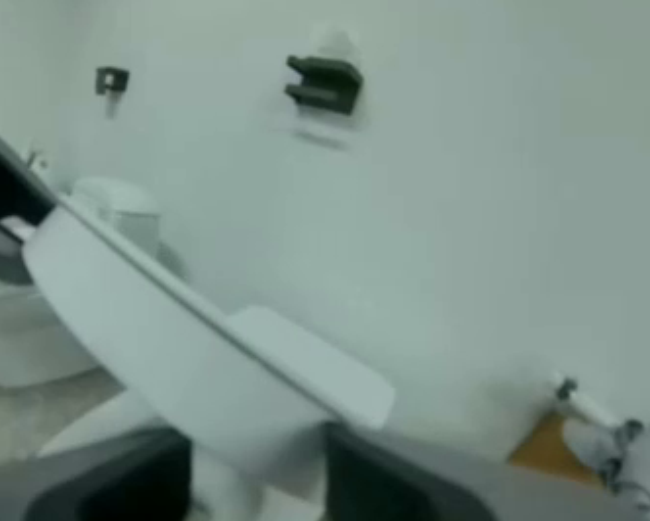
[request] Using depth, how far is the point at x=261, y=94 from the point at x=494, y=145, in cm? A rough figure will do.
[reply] 63 centimetres or so.
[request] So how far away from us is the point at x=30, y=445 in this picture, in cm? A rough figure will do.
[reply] Around 47 centimetres.
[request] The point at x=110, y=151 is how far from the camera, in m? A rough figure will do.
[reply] Estimated at 1.20 metres.
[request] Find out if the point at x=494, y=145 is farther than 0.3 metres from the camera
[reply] Yes
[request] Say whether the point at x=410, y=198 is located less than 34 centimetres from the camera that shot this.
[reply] No
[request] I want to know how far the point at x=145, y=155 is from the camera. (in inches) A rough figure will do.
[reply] Around 42 inches.
